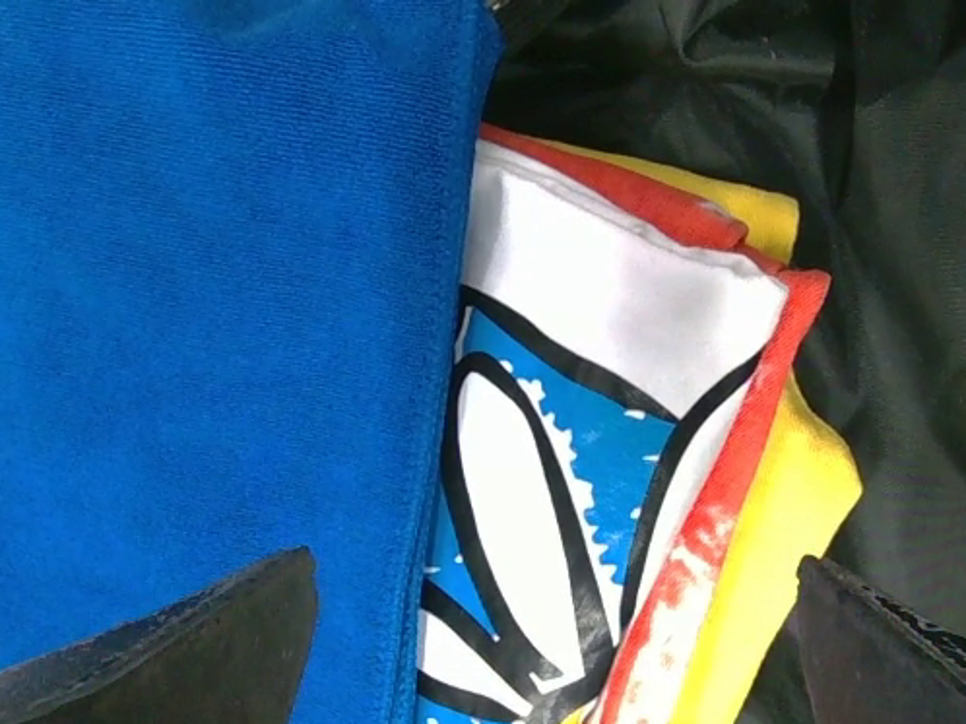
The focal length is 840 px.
Query: From the wrist camera view, is the yellow cloth at column 807, row 484 on the gripper's left side?
[A] No
[B] Yes
Result: [A] No
Query: left or right of the jaws: the blue towel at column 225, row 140
[A] right
[B] left
Result: [B] left
Query: How much reach is still needed along the approach axis to get level with the blue towel?
[A] 398 mm
[B] 209 mm
[C] 58 mm
[D] 110 mm
Result: [D] 110 mm
